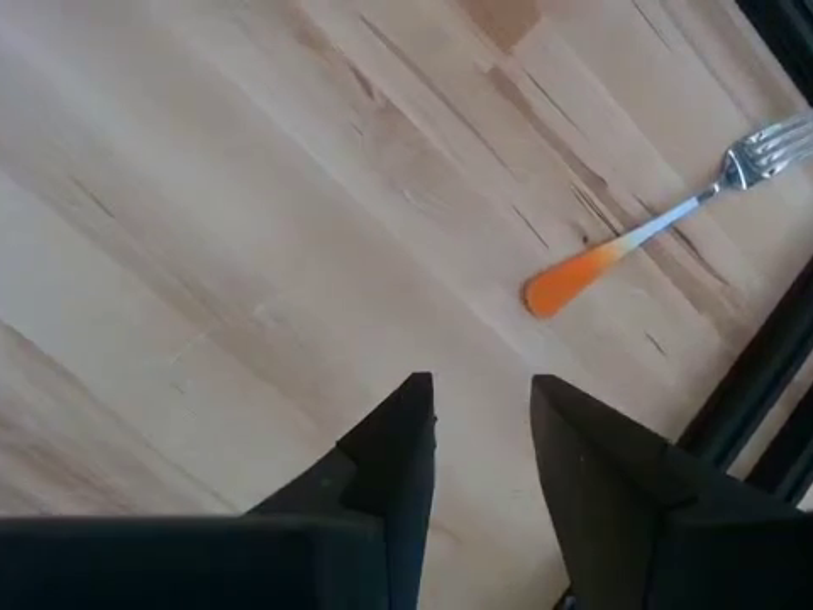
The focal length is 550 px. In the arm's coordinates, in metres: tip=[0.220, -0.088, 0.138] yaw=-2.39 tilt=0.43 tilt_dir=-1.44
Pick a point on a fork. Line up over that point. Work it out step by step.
Fork: pixel (800, 136)
Going straight down, the gripper lands at: (376, 341)
Offset right in the image ≈ 0.250 m
Offset up in the image ≈ 0.117 m
Image right, in the arm's axes = (cos(yaw), sin(yaw)) = (cos(-2.39), sin(-2.39)) = (-0.731, -0.683)
Image up, in the arm's axes = (-sin(yaw), cos(yaw)) = (0.683, -0.731)
Move = offset right × image right + offset up × image up = 0.250 × (-0.731, -0.683) + 0.117 × (0.683, -0.731) = (-0.103, -0.256) m
Target = tip + move = (0.220, -0.088) + (-0.103, -0.256) = (0.117, -0.344) m
Length of the move = √((-0.103)² + (-0.256)²) = 0.276 m
Lined up before the move (within 0.02 m)? 0.276 ≥ 0.02, so no
